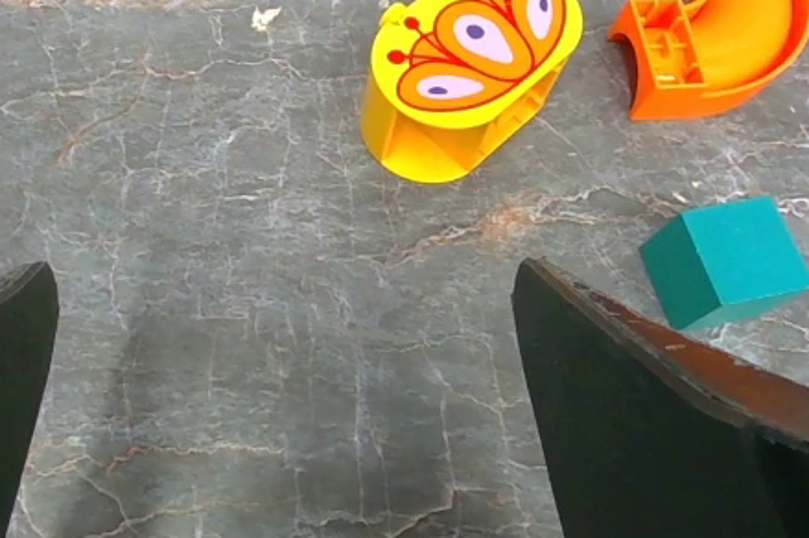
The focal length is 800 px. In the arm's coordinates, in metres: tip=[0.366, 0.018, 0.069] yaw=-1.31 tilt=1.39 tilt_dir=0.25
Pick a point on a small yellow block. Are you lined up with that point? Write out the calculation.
Small yellow block: pixel (470, 48)
Where the gripper would land if lowered vertically: (283, 371)
Error right in the picture ≈ 0.048 m
Error up in the picture ≈ 0.074 m
Picture right, in the arm's axes = (cos(yaw), sin(yaw)) = (cos(-1.31), sin(-1.31)) = (0.258, -0.966)
Picture up, in the arm's axes = (-sin(yaw), cos(yaw)) = (0.966, 0.258)
Move = error right * picture right + error up * picture up = 0.048 * (0.258, -0.966) + 0.074 * (0.966, 0.258) = (0.084, -0.027) m
Target = tip + move = (0.366, 0.018) + (0.084, -0.027) = (0.450, -0.009) m
Distance to move = sqrt(0.084^2 + (-0.027)^2) = 0.088 m
Lined up (within 0.02 m)? 0.088 >= 0.02, so no
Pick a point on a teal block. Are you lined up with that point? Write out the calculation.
Teal block: pixel (721, 257)
Where the gripper would land if lowered vertically: (283, 371)
Error right in the picture ≈ 0.105 m
Error up in the picture ≈ 0.020 m
Picture right, in the arm's axes = (cos(yaw), sin(yaw)) = (cos(-1.31), sin(-1.31)) = (0.258, -0.966)
Picture up, in the arm's axes = (-sin(yaw), cos(yaw)) = (0.966, 0.258)
Move = error right * picture right + error up * picture up = 0.105 * (0.258, -0.966) + 0.020 * (0.966, 0.258) = (0.046, -0.096) m
Target = tip + move = (0.366, 0.018) + (0.046, -0.096) = (0.412, -0.078) m
Distance to move = sqrt(0.046^2 + (-0.096)^2) = 0.106 m
Lined up (within 0.02 m)? 0.106 >= 0.02, so no
